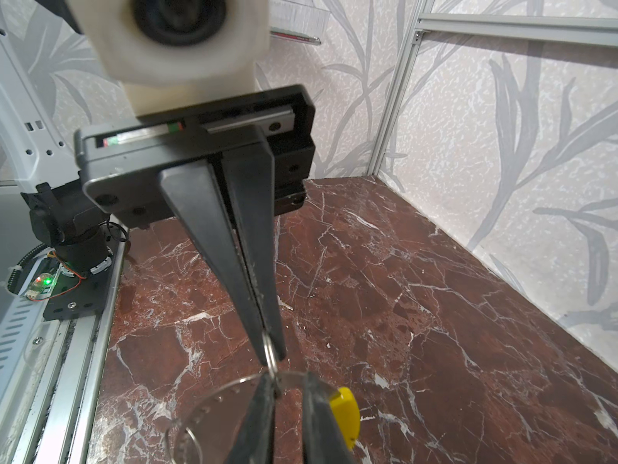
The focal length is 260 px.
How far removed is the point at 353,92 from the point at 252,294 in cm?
79.2

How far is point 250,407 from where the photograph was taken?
0.240 feet

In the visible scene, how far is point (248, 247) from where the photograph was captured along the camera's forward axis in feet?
0.324

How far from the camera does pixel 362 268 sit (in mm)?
526

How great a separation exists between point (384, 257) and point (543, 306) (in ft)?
1.009

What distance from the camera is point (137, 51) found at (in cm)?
5.9

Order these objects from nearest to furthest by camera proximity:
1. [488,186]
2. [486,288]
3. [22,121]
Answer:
1. [22,121]
2. [486,288]
3. [488,186]

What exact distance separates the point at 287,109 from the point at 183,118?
4.6 centimetres

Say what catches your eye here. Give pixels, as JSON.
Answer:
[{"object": "keyring", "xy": [205, 401]}, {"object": "small wire ring", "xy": [270, 353]}]

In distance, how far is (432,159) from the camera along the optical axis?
740 millimetres

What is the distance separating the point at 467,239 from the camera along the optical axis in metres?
0.665

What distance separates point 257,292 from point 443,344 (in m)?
0.417

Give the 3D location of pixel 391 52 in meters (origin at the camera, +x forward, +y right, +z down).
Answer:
(0.748, 0.223, -0.464)

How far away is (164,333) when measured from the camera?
0.344 m

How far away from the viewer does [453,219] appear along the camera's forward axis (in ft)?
2.294

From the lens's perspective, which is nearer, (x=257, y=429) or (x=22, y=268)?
(x=257, y=429)

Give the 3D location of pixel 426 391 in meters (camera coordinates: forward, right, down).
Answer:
(0.359, 0.152, 0.197)

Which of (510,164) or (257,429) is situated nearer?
(257,429)
